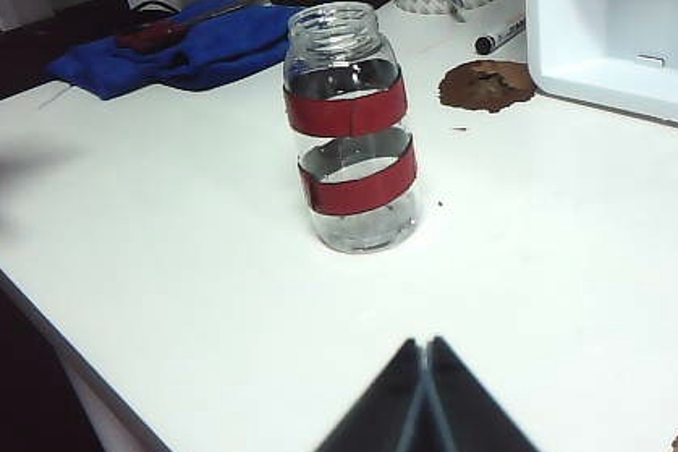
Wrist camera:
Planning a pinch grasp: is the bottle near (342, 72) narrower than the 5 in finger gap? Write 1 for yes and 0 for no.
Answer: 1
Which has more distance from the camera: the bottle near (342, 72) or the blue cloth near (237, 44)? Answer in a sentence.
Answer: Of the blue cloth near (237, 44) and the bottle near (342, 72), the one sitting further away is the blue cloth.
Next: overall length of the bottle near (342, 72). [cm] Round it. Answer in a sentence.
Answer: In the real world, the longest dimension of the bottle near (342, 72) is about 13 cm.
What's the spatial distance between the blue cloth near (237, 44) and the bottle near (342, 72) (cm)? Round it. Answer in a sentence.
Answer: distance from the blue cloth near (237, 44) to the bottle near (342, 72) is roughly 34 cm
